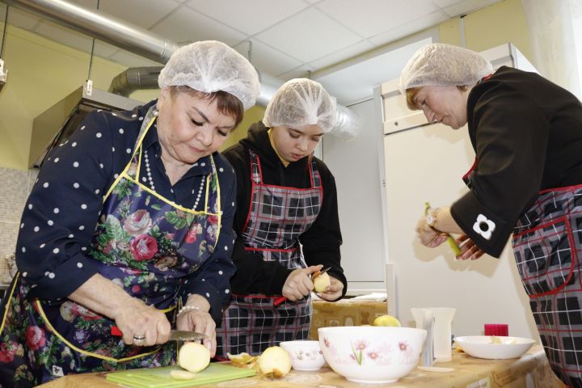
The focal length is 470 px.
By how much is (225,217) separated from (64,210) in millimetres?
454

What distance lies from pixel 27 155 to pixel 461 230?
141 inches

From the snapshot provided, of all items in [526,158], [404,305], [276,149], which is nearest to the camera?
[526,158]

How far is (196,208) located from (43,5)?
7.38 feet

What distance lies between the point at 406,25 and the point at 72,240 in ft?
10.6

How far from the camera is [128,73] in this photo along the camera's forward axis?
3.66 m

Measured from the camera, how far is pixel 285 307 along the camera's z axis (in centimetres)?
178

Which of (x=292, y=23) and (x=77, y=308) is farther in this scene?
(x=292, y=23)

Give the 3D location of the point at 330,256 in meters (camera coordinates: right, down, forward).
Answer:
(0.16, 0.26, 1.94)

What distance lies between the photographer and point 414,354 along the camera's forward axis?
839 mm

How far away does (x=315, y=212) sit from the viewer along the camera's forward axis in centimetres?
194

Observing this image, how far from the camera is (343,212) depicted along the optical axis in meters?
4.58

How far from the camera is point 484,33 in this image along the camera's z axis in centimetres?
339

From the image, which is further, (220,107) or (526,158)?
(220,107)

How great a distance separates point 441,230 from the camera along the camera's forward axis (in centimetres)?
127

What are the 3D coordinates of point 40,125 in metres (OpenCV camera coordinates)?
(-1.92, -0.52, 3.65)

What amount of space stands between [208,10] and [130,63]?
4.29 feet

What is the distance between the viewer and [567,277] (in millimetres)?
1095

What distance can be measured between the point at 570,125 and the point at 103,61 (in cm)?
404

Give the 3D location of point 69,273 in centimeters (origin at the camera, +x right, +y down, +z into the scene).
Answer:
(-46, 16, 98)

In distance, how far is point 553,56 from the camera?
243 cm

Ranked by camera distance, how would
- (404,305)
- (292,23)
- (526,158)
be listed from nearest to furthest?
(526,158) → (404,305) → (292,23)

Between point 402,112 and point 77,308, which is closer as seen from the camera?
point 77,308
